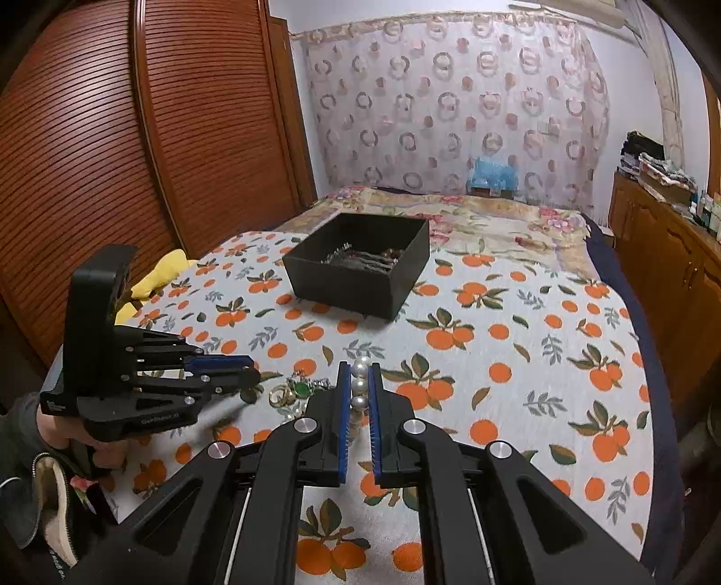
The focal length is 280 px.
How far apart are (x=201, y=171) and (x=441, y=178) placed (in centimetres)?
169.6

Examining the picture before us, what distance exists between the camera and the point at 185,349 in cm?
19.9

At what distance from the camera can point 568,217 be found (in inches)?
40.28

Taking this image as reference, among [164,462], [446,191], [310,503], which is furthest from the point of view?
[446,191]

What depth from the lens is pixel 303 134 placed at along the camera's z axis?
2001mm

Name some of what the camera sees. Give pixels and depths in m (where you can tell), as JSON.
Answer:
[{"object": "black box", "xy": [356, 288], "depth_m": 0.269}, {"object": "pearl necklace", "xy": [359, 385]}, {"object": "yellow cloth", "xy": [166, 270], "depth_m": 0.626}]

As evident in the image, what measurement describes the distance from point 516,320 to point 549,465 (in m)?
0.15

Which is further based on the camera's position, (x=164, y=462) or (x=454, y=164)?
(x=454, y=164)

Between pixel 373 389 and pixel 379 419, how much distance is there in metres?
0.02

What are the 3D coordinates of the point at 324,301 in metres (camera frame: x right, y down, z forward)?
(-0.039, -0.003, 0.307)

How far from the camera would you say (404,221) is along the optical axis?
1.097 feet

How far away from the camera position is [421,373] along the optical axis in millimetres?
221

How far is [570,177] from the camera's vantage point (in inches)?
54.28

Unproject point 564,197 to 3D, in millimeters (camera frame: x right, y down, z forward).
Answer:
(1483, -765, 1487)

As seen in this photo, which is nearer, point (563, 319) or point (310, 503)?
point (310, 503)

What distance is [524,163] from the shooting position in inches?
60.65

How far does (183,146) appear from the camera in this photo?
0.74m

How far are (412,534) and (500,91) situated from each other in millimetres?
2198
